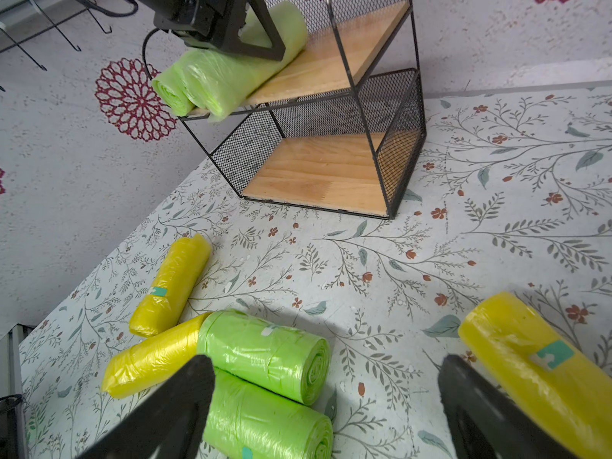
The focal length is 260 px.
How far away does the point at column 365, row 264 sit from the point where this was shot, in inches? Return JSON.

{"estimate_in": 11.7}

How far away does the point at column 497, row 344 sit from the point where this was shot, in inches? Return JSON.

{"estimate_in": 6.5}

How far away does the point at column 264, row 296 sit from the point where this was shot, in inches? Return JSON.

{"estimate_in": 13.3}

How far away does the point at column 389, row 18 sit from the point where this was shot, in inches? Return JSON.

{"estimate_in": 10.0}

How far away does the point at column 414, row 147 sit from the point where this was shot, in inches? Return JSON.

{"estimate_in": 13.9}

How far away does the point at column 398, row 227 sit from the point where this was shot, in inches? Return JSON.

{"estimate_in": 12.1}

